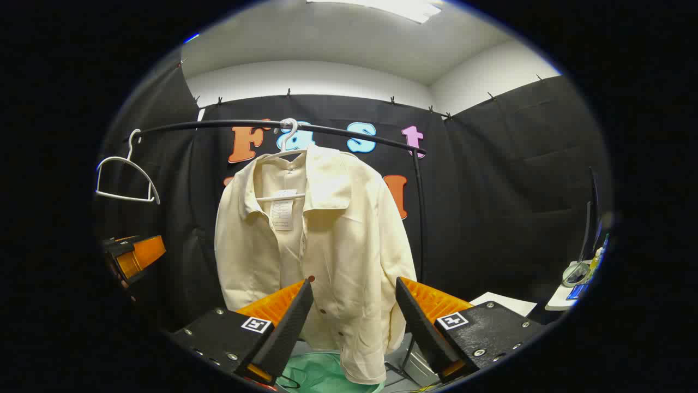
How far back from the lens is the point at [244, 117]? approximately 91.0 centimetres
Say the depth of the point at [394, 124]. approximately 115.3 centimetres
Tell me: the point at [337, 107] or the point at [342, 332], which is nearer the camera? the point at [342, 332]
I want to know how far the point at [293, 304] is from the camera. approximately 9.9 centimetres
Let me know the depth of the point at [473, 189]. approximately 110.0 centimetres
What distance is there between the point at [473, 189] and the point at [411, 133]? approximately 68.6 centimetres
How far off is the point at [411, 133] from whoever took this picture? approximately 116.5 centimetres
